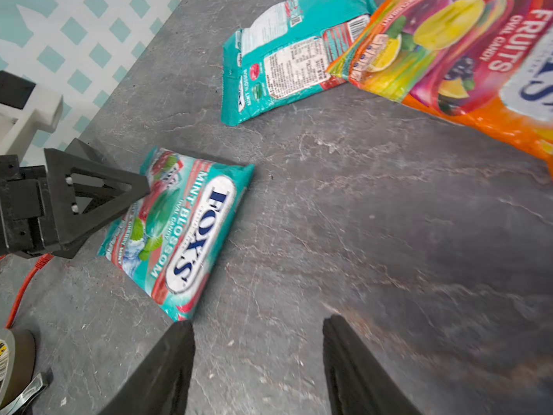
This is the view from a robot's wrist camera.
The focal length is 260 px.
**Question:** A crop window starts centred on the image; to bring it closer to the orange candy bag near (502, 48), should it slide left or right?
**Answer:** right

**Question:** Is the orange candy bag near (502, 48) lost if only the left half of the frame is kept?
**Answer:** yes

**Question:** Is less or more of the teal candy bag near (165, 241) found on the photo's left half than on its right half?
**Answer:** more

